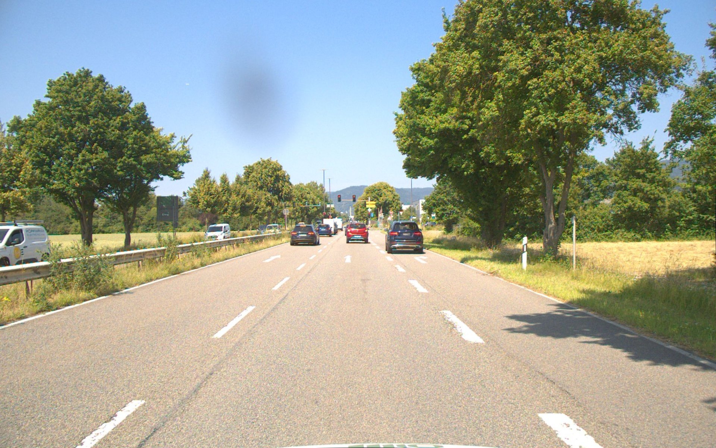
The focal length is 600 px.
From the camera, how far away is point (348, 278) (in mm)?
16679

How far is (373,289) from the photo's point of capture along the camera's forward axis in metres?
14.2

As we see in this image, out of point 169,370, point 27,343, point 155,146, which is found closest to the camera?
point 169,370

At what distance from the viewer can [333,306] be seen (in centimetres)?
1112

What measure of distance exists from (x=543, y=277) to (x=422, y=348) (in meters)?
10.5

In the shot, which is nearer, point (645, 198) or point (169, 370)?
point (169, 370)

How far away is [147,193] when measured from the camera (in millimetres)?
52310

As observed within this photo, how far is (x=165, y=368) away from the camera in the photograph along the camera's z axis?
6.39m

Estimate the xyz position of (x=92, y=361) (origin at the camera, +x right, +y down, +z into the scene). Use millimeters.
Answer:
(-3055, 1508, 6779)

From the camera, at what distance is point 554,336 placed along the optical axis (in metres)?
8.14

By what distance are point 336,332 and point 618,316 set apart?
188 inches

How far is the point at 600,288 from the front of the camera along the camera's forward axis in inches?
565

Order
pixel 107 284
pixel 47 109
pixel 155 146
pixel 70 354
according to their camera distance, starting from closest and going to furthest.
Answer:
pixel 70 354 < pixel 107 284 < pixel 47 109 < pixel 155 146

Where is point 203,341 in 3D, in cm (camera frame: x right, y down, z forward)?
(-208, 150, 783)

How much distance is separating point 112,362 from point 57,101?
4323cm

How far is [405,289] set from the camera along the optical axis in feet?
47.0

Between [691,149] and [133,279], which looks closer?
[133,279]

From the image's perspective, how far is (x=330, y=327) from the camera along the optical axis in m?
8.92

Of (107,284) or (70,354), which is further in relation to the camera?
(107,284)

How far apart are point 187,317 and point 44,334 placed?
6.92ft

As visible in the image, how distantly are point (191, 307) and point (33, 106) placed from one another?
43.1m

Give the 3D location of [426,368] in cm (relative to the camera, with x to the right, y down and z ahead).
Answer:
(68, 152, 648)

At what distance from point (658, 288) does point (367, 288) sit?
6.36 metres
